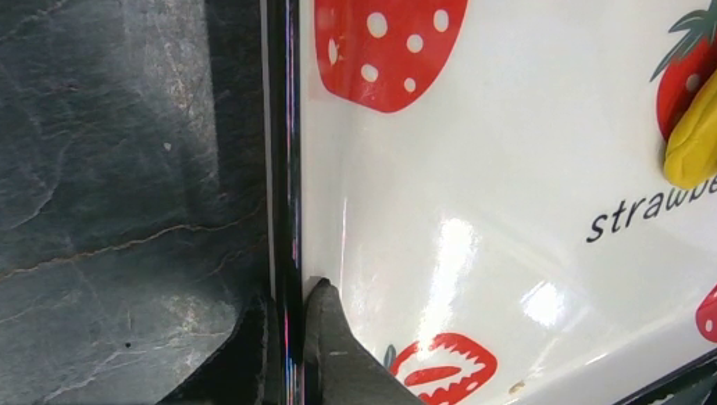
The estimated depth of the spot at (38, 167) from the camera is 4 inches.
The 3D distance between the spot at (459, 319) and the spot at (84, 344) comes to 5 inches.
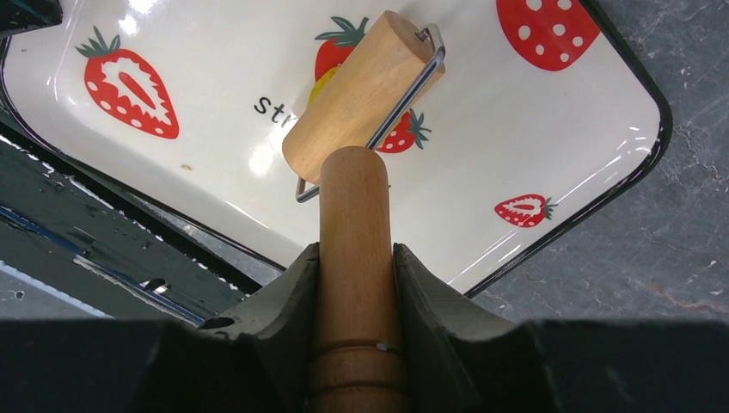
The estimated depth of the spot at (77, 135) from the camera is 9 inches.
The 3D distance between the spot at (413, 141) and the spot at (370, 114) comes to 3 inches.
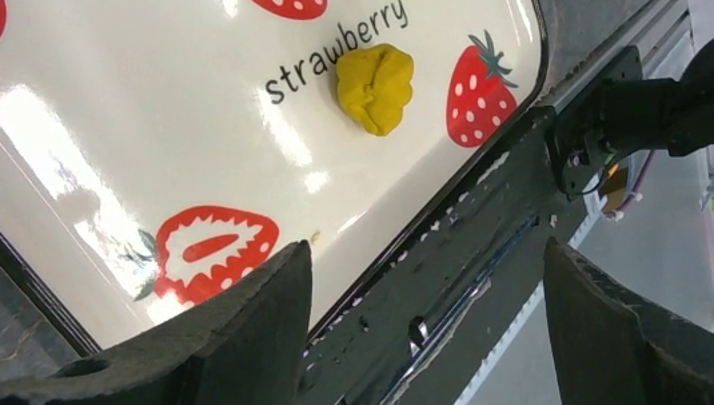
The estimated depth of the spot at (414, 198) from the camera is 14 inches.
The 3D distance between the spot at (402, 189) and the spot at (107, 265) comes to 6 inches.
